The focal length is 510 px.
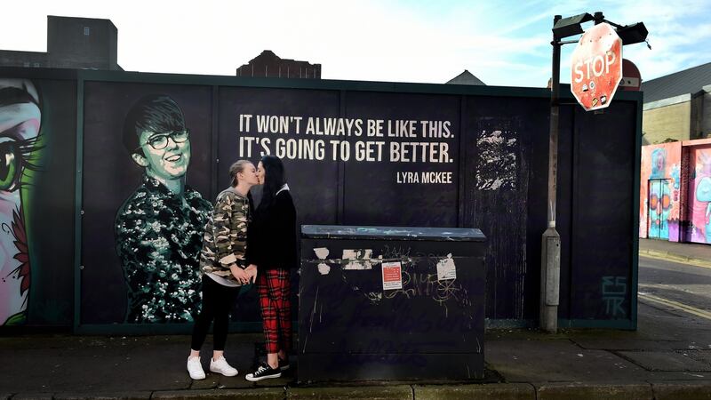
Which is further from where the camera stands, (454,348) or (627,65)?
(627,65)

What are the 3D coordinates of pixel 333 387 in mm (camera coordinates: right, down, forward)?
(-170, 1458, 4012)

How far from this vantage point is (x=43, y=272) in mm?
5395

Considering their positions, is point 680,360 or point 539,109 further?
point 539,109

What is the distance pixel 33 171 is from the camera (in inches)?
211

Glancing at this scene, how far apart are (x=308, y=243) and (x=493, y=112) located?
2985 millimetres

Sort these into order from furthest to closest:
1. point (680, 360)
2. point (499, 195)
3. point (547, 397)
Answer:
point (499, 195) > point (680, 360) > point (547, 397)

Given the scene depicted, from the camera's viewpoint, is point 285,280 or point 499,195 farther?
point 499,195

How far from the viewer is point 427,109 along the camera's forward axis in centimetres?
582

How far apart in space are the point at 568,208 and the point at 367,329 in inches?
125

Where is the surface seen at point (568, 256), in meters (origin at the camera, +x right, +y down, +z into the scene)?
(2.47, 0.66, 5.98)

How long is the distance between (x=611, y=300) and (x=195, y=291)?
15.5ft

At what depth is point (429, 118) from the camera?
5.82m

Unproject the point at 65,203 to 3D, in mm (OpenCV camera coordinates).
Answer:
(-3056, 33, 5422)

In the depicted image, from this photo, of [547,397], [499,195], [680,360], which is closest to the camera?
[547,397]

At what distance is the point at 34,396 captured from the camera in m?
3.78

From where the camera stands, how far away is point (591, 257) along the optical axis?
236 inches

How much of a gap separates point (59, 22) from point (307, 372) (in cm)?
5219

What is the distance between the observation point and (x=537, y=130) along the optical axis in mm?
5957

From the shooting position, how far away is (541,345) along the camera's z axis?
5.31 m

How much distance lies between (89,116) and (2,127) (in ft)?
2.77

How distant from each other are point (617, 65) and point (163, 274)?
518 centimetres

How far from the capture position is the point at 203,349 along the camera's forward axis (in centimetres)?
500
